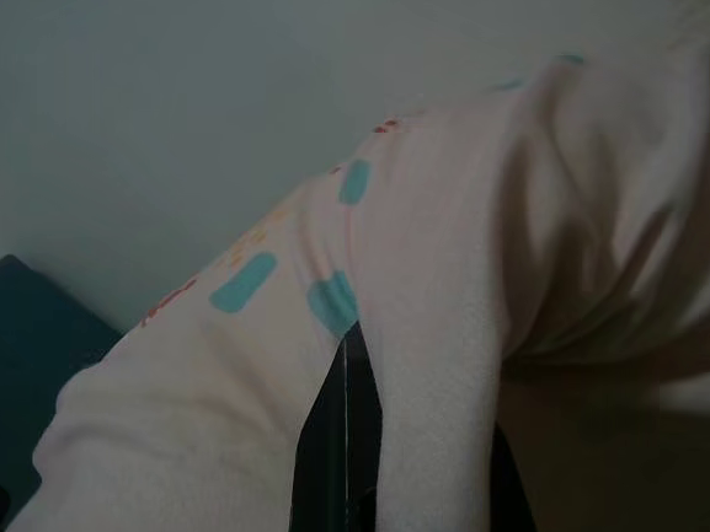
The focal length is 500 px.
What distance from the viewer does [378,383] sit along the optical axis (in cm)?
7.7

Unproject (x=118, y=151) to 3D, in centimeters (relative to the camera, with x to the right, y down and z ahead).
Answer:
(-43.9, -21.2, 92.1)

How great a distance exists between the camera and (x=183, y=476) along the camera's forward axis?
0.366 feet

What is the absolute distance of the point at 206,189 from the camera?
0.939m

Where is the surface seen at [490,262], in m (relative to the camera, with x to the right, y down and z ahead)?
(0.020, -0.001, 0.076)

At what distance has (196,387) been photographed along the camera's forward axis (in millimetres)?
129

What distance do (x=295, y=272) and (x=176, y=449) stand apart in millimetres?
51

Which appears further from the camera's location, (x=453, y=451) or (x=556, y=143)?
(x=556, y=143)

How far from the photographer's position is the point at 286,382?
5.10 inches

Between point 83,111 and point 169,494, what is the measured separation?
960mm

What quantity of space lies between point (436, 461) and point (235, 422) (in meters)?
0.075

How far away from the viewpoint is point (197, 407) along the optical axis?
0.126 m

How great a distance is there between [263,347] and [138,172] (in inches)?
35.97

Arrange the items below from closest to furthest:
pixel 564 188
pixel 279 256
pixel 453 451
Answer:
pixel 453 451 < pixel 564 188 < pixel 279 256

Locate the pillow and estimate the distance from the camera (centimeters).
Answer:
[444, 284], 7.6 centimeters

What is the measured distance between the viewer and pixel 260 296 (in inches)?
5.32

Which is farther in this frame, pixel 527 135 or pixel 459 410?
pixel 527 135

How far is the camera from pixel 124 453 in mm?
112
